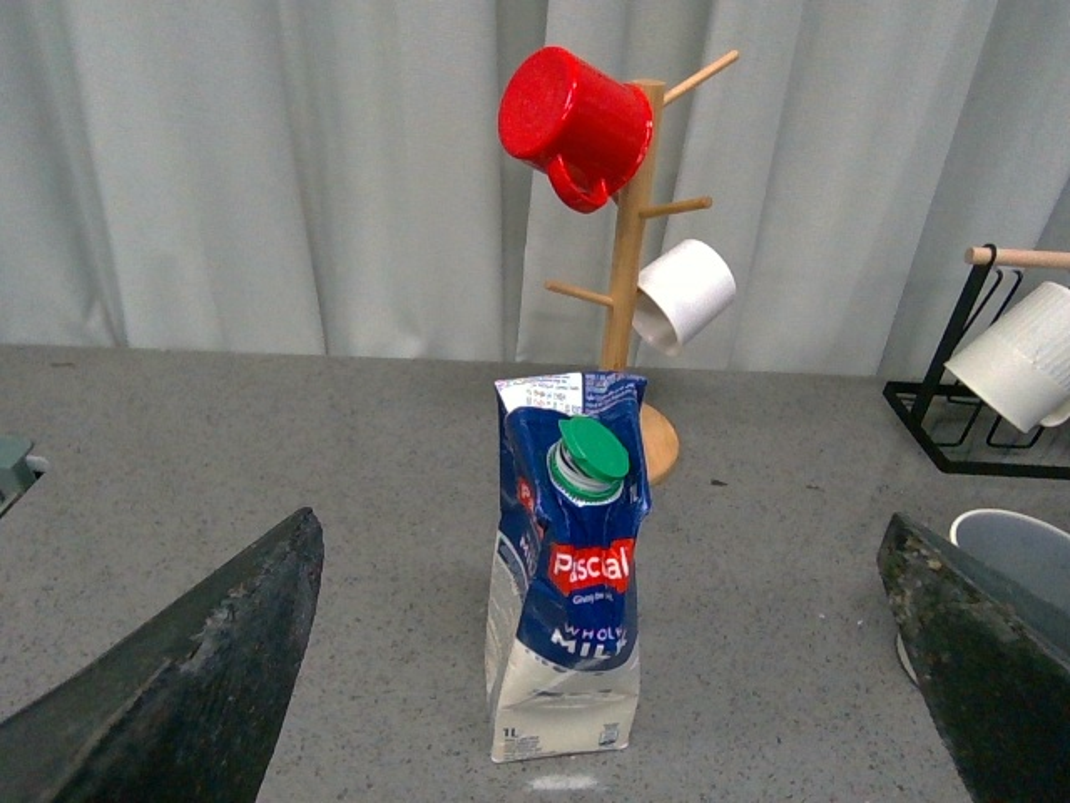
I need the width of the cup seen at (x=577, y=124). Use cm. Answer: The width across the cup seen at (x=577, y=124) works out to 9cm.
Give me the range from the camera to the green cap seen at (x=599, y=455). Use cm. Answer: The green cap seen at (x=599, y=455) sits 25cm from the camera.
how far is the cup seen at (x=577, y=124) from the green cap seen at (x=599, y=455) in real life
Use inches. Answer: A straight line from the green cap seen at (x=599, y=455) to the cup seen at (x=577, y=124) would be 9in long.
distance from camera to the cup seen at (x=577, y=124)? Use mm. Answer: The z-distance from the camera to the cup seen at (x=577, y=124) is 381mm.
